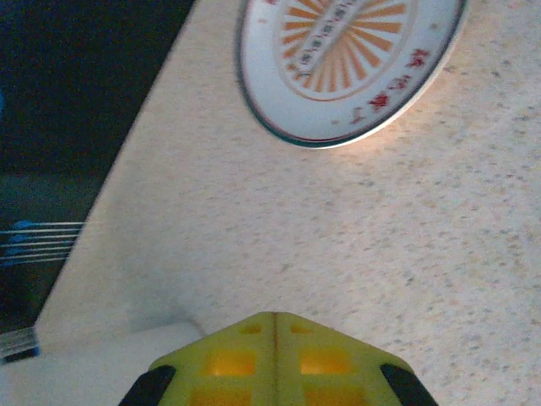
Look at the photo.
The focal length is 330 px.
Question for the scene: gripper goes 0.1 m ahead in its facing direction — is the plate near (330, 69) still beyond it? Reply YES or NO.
YES
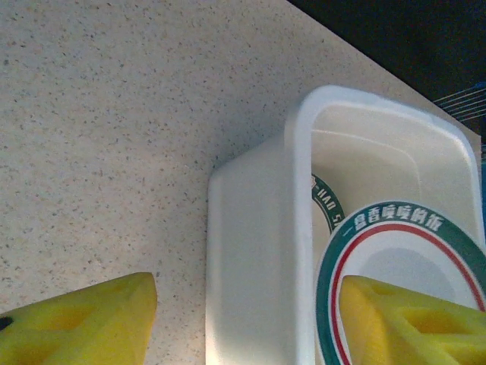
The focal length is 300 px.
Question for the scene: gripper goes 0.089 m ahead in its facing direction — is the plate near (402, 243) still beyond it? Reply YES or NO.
YES
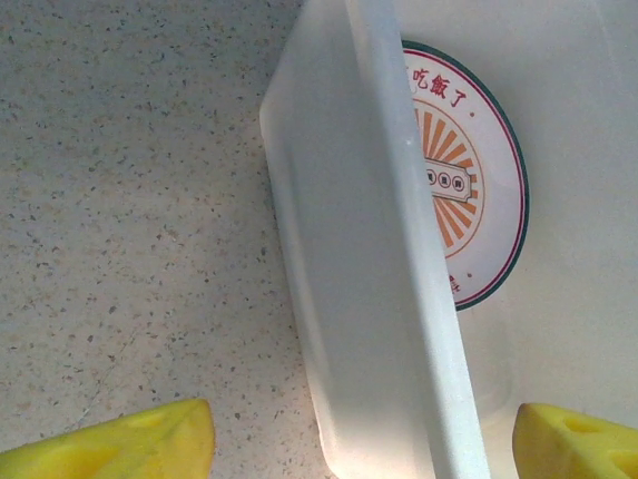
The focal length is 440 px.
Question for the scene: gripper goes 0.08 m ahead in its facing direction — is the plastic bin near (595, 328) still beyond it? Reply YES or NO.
YES
